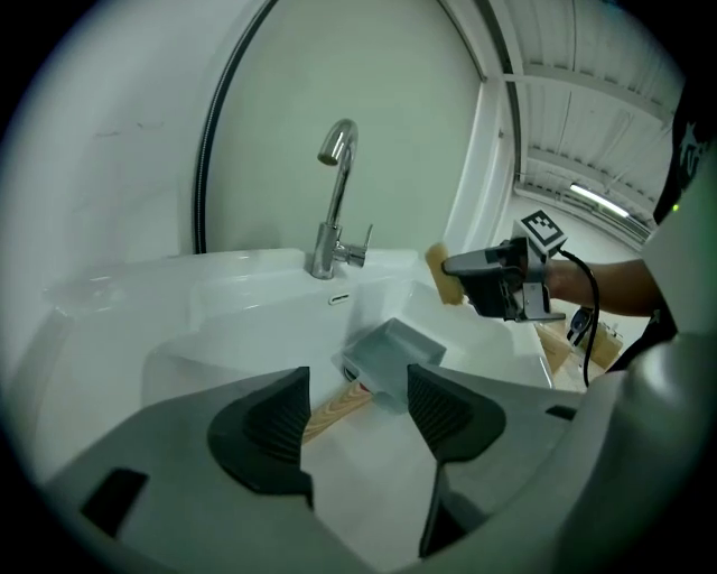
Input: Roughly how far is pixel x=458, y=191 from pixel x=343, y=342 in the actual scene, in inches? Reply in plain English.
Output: Pixel x=458, y=191 and pixel x=343, y=342 are 61.4 inches apart.
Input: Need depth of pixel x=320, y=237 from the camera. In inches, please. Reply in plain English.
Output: The depth at pixel x=320, y=237 is 11.9 inches.
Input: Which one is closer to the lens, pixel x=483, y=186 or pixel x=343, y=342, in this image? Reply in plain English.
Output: The nearer to the camera, of pixel x=483, y=186 and pixel x=343, y=342, is pixel x=343, y=342.
